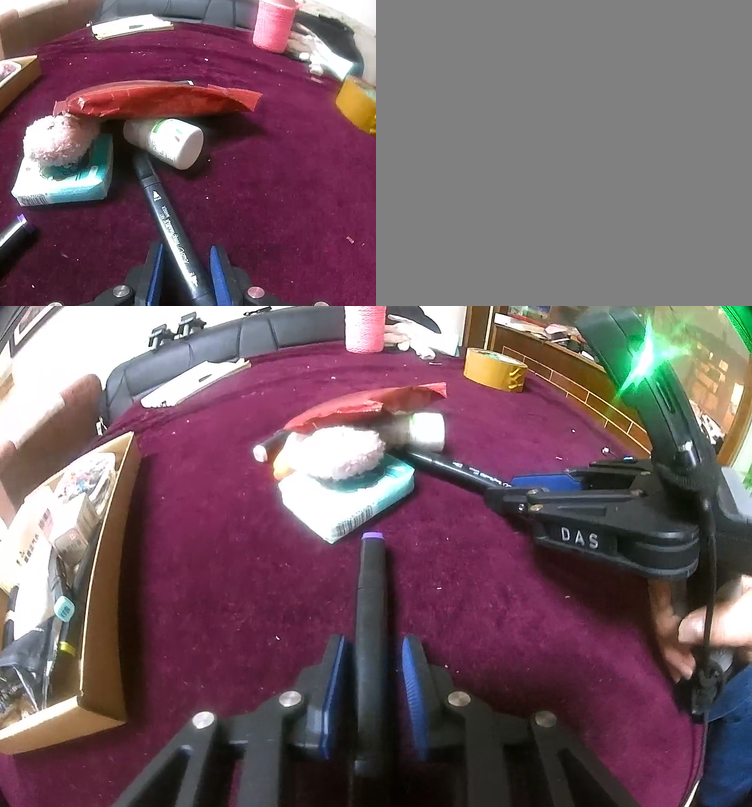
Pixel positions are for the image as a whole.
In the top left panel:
Q1. Does the point at 75,296 lie farther from the camera than the pink wrapped bottle located at 274,23?
A1. No.

Q2. Give the depth of the point at 18,203 relative to the camera.
A2. The depth is 13.5 centimetres.

Q3. depth from camera for the white bottle located at 166,140
A3. 15.0 centimetres.

Q4. I need to know: is the yellow tape roll located at 364,107 nearer the camera than the red packet located at 159,101 is?
A4. No.

Q5. At what distance from the camera does the pink fluffy ball located at 58,140 appear?
A5. 12.5 centimetres, roughly.

Q6. please estimate depth for the teal tissue pack located at 69,181
A6. I'd estimate 13.2 centimetres.

Q7. How far away does the long black marker located at 170,225 sit from the point where this was shot?
A7. I'd estimate 12.5 centimetres.

Q8. ok so the point at 87,84 and the black sofa located at 174,5, which one is further away from the camera in this shot
A8. I'd go with the black sofa located at 174,5.

